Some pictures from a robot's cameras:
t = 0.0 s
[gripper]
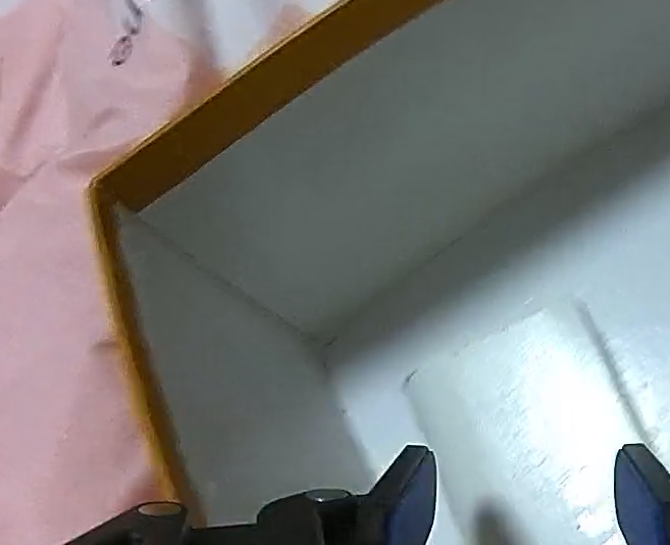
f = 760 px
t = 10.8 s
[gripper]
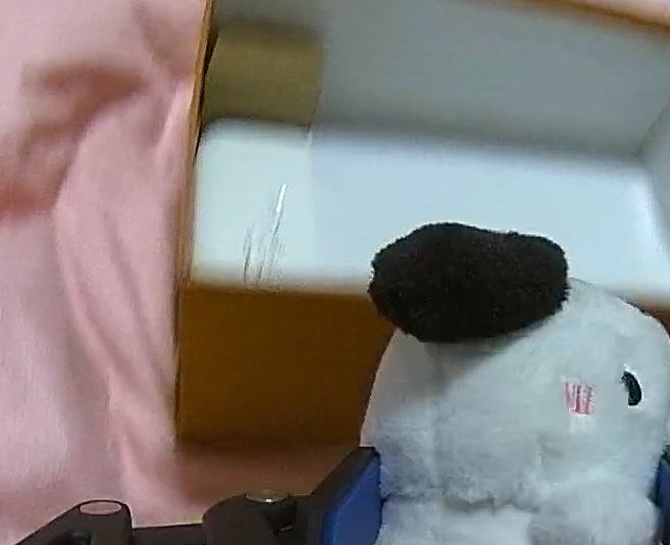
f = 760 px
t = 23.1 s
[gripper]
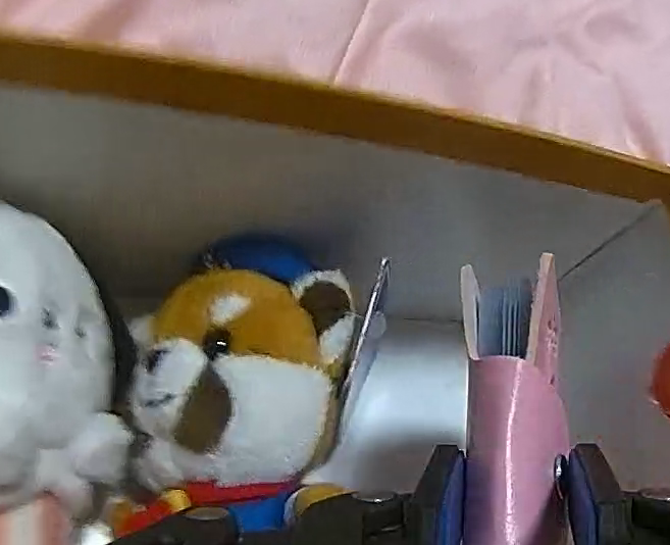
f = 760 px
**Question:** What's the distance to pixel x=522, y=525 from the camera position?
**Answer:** 12.4 cm

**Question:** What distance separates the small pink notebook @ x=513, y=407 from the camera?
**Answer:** 13.6 cm

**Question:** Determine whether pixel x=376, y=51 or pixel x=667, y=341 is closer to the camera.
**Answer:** pixel x=667, y=341

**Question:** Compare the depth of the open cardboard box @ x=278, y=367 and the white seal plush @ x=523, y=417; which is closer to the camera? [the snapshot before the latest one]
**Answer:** the white seal plush

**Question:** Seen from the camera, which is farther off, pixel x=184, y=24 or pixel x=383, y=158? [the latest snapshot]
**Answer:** pixel x=184, y=24

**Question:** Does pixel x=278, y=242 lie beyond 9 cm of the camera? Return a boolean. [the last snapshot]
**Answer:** true

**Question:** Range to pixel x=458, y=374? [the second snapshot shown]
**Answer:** 13.6 cm

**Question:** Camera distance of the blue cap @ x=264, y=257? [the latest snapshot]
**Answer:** 21.8 cm

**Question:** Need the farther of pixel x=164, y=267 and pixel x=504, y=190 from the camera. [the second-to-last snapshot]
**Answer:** pixel x=504, y=190

